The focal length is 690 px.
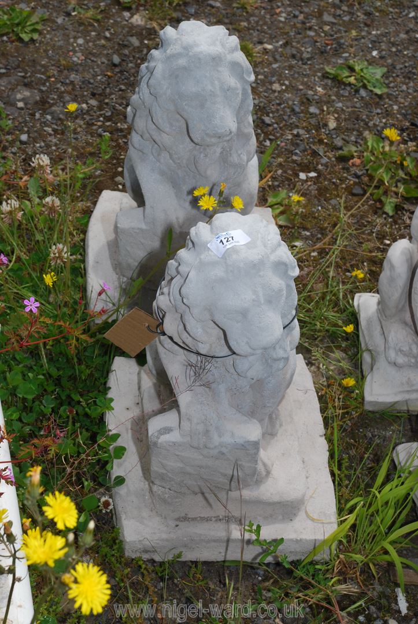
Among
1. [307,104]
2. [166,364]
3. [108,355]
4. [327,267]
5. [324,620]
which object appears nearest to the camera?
[166,364]

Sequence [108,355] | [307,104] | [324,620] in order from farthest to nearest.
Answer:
[307,104]
[108,355]
[324,620]

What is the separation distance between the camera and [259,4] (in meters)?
4.94

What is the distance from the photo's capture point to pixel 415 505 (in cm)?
276

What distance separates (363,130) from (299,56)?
0.79 metres

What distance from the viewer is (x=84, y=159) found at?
12.6ft

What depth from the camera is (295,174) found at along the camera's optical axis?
3.98 m

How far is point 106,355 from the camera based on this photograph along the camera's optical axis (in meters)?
2.92

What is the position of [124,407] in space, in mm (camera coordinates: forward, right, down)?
(2576, -318, 358)

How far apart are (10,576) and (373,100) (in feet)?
12.1

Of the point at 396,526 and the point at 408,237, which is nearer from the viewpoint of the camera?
the point at 396,526

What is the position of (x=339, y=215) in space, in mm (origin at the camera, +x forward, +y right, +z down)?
(3768, 716, -527)

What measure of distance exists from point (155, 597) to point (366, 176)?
2.64 metres

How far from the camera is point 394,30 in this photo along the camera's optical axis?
16.2 ft

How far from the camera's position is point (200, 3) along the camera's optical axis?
4855 mm

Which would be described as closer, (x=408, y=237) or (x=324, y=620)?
(x=324, y=620)

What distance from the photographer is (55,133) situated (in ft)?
13.0

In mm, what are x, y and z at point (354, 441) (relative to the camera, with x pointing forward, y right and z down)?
(2914, 617, 550)

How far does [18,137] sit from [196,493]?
2474 millimetres

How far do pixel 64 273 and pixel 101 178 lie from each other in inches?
34.3

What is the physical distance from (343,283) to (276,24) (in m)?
2.31

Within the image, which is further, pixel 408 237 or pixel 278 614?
pixel 408 237

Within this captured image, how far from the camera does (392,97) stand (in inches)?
177
